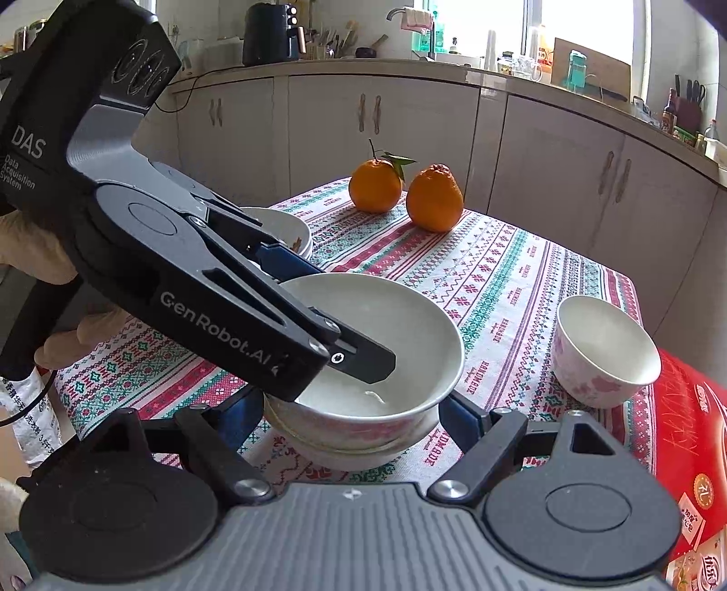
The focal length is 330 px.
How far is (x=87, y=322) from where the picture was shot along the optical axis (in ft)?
0.354

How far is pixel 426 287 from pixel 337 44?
1613 millimetres

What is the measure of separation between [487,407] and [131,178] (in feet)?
0.837

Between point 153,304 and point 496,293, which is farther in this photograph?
point 496,293

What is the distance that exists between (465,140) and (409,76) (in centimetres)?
28.1

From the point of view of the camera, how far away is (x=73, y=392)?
207mm

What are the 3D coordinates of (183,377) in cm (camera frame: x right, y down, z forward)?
(-13.2, 5.1, 23.9)

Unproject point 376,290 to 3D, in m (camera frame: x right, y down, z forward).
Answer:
(0.014, -0.012, 0.190)

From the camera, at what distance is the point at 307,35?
1.330 meters

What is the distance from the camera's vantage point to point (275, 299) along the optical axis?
10.3 cm

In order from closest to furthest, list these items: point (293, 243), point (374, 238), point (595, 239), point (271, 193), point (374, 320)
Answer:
point (374, 320), point (293, 243), point (374, 238), point (595, 239), point (271, 193)

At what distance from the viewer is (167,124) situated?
1.476 metres

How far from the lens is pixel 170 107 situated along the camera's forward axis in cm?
142.6

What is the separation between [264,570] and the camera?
0.036 meters

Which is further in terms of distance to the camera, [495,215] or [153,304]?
[495,215]

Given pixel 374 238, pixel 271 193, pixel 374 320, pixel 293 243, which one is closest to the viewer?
pixel 374 320

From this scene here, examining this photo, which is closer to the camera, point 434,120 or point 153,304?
point 153,304

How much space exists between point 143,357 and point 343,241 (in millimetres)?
273

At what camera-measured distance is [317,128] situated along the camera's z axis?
3.861 feet

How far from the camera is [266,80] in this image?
114.4cm

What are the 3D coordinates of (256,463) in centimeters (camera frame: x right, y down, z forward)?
(-5.9, 9.4, 19.1)

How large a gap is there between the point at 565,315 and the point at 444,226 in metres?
0.230

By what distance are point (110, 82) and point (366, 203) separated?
0.437m
